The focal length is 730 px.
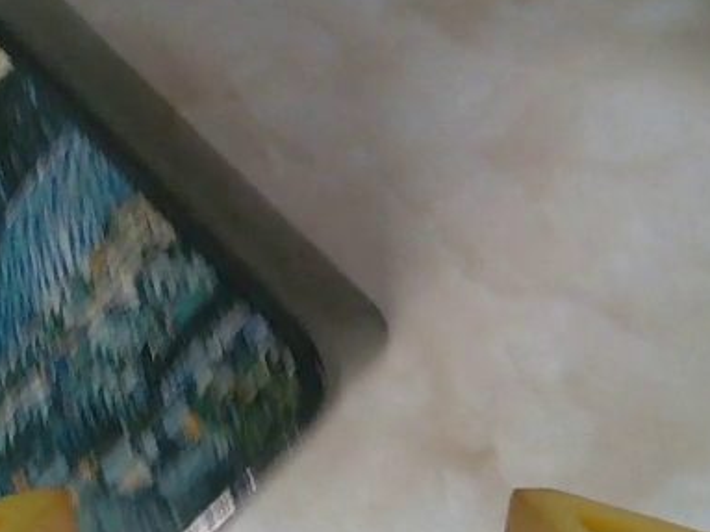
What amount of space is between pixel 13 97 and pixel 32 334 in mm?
49

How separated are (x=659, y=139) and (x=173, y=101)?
14.2cm

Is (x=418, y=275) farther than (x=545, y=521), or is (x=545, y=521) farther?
(x=418, y=275)

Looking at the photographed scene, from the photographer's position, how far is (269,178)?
0.221m

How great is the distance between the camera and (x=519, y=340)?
0.208 m

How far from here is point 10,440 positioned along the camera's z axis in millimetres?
144

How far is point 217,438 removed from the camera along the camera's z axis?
0.134 metres

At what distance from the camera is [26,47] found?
143mm

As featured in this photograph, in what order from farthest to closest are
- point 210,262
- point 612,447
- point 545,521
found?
point 612,447
point 210,262
point 545,521

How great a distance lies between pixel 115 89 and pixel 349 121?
77mm

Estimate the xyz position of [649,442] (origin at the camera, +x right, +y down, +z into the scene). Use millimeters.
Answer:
(78, 47, 202)

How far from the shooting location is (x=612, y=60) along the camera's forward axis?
0.201 metres

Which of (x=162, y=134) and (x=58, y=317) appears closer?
(x=58, y=317)

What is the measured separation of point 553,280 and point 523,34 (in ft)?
0.225

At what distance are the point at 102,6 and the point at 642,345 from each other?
19.3 centimetres

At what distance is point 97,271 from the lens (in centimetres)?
13.9

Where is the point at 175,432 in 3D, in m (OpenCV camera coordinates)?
(-0.034, 0.032, 0.136)

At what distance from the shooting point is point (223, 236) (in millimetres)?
137

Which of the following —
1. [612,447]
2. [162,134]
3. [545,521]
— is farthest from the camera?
[162,134]

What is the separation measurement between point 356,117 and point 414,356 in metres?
0.072

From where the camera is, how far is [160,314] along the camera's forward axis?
0.136m

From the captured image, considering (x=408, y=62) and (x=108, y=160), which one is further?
(x=408, y=62)

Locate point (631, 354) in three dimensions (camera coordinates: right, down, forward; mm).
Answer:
(73, 24, 202)
